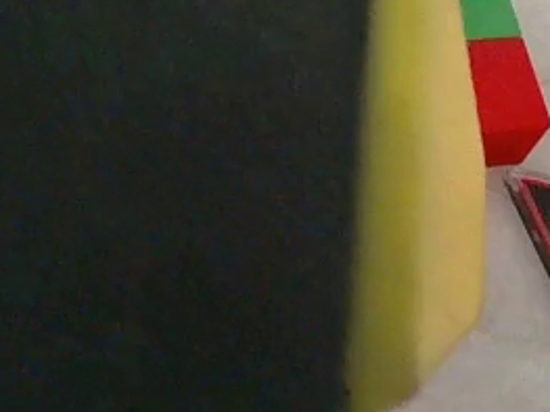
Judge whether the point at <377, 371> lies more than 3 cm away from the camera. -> yes
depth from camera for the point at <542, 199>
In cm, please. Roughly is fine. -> Close to 30 cm.
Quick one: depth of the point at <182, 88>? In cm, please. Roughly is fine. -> 4 cm from the camera.
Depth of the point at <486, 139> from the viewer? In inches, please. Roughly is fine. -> Depth: 11 in.
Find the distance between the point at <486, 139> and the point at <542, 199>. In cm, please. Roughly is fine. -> About 3 cm apart.
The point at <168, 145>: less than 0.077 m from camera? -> yes
